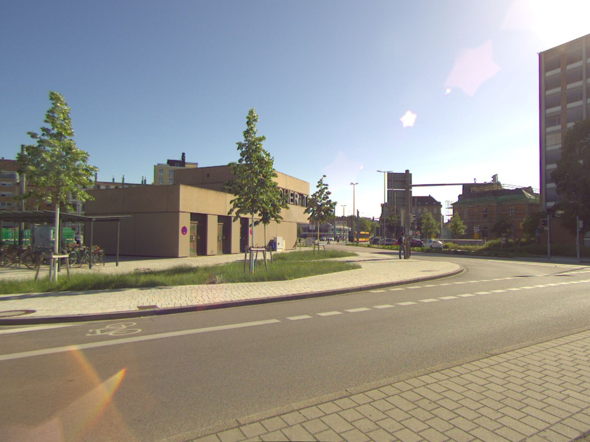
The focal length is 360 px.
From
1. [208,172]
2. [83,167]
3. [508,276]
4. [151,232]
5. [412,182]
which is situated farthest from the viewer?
[208,172]

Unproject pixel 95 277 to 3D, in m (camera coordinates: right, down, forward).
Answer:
(-6.14, 1.67, 11.14)

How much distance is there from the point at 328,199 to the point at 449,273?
13.2 m

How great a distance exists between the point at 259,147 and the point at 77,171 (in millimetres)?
6069

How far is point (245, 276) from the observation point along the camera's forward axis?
12080 mm

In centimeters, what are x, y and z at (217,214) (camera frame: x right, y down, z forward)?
(-594, -49, 2769)

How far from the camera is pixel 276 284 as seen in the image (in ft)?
33.8

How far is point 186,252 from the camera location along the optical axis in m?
23.8

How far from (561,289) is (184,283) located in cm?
1029

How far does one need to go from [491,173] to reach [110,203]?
2883 centimetres

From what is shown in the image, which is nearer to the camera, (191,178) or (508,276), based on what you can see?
(508,276)

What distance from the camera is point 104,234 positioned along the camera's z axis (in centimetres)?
2577

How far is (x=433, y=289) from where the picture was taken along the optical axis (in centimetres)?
960

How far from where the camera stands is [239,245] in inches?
1195

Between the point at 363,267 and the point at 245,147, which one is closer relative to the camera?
the point at 245,147

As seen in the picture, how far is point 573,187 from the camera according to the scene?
151 ft

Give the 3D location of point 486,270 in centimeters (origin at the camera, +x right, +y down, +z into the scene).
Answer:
(793, 199, 1504)

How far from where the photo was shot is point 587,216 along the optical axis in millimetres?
45642

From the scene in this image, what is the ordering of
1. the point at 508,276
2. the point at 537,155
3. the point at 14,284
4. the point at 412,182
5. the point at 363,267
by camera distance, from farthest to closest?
the point at 537,155
the point at 412,182
the point at 363,267
the point at 508,276
the point at 14,284

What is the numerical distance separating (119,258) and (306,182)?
25.7 metres

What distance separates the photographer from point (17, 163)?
11.1 m

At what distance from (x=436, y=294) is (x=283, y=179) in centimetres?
2929
